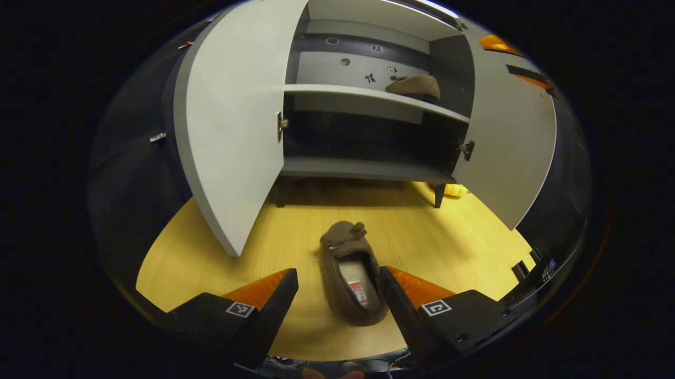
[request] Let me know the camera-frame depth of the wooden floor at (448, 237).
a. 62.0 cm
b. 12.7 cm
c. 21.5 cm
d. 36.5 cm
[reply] d
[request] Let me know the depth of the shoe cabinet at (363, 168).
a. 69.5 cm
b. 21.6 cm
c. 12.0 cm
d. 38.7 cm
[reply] d
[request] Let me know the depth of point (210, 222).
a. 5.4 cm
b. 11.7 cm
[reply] b
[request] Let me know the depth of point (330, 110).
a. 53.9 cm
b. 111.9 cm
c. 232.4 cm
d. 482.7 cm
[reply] a
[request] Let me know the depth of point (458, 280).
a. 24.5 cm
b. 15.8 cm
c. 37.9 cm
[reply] a
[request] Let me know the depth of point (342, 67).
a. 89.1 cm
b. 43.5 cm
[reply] b
